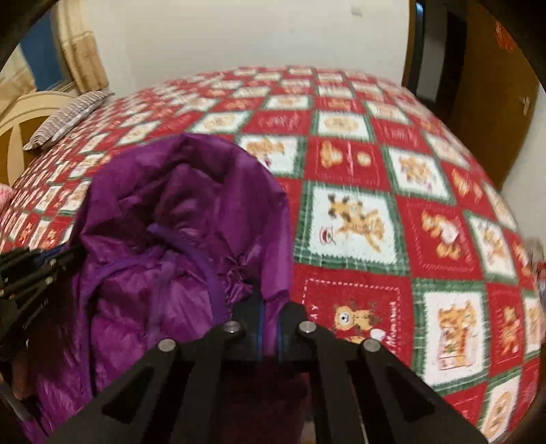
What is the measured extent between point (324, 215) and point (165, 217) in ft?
0.427

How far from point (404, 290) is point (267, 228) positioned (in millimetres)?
114

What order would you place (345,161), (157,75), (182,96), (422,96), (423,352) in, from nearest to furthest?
(423,352)
(345,161)
(182,96)
(157,75)
(422,96)

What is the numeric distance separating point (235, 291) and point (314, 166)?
0.522ft

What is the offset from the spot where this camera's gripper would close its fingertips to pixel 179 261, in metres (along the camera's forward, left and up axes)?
(0.007, 0.062, 0.017)

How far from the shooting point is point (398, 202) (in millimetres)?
183

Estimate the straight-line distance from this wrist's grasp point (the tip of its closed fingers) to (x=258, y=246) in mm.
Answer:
29

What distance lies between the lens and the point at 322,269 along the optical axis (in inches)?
5.80

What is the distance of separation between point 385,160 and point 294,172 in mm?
125

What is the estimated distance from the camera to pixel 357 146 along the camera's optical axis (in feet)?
0.795

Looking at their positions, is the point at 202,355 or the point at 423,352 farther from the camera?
the point at 423,352

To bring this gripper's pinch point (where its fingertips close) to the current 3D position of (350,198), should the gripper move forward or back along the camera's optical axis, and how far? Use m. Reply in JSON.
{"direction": "forward", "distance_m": 0.059}

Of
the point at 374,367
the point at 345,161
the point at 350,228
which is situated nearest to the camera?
the point at 374,367

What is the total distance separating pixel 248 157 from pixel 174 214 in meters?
0.069

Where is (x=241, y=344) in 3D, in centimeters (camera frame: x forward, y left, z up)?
(7.2, 1.0, -4.2)

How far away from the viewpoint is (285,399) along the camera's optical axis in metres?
0.089

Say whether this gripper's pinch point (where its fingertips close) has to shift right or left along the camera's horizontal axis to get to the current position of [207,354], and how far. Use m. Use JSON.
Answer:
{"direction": "left", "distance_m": 0.022}

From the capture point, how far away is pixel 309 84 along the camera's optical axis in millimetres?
442

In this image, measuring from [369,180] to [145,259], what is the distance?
0.223 m

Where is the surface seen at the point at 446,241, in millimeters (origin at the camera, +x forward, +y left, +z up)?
(150, -177, -8)

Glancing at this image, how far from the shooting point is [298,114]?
0.308 m

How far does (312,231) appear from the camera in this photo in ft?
0.549

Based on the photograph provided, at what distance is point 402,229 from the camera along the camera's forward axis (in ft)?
0.535

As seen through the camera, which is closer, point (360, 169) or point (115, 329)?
point (115, 329)

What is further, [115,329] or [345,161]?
[345,161]

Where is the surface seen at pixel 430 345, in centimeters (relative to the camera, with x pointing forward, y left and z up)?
(10.2, -12.0, -8.2)

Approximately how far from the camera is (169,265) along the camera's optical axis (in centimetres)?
13.1
